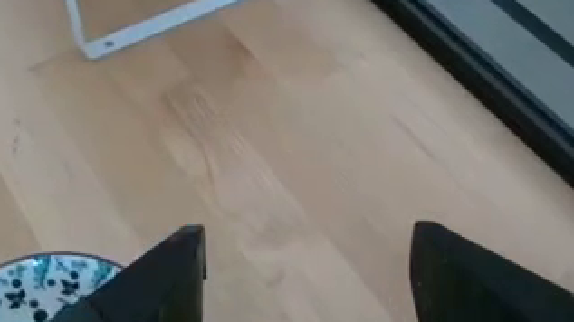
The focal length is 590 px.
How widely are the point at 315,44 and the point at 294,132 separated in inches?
3.27

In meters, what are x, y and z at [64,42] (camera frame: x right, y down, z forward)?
(-0.159, -0.084, 0.406)

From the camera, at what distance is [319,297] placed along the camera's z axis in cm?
33.0

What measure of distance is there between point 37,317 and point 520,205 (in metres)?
0.291

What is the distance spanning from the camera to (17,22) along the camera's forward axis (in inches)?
16.18

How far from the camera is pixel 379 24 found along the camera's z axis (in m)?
0.454

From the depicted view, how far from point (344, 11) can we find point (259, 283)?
0.759 ft

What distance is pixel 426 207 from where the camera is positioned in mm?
371

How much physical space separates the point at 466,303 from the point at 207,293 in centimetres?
25.3

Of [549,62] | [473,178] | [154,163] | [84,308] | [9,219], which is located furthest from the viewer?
[549,62]

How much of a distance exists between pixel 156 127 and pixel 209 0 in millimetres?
123

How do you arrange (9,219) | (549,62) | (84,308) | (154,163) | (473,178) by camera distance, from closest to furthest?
(84,308), (9,219), (154,163), (473,178), (549,62)

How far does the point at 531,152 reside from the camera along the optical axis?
40.5 cm

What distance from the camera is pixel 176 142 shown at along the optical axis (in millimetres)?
373

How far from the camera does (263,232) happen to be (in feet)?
1.139

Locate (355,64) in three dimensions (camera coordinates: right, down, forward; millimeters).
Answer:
(49, -70, 429)

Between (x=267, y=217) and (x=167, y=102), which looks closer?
(x=267, y=217)

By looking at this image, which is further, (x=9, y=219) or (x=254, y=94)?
(x=254, y=94)

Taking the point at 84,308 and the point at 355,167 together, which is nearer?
the point at 84,308

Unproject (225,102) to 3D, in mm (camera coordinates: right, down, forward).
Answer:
(-42, -40, 395)

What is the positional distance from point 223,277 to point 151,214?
0.058 m

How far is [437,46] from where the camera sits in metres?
0.433

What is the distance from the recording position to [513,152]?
0.403 meters
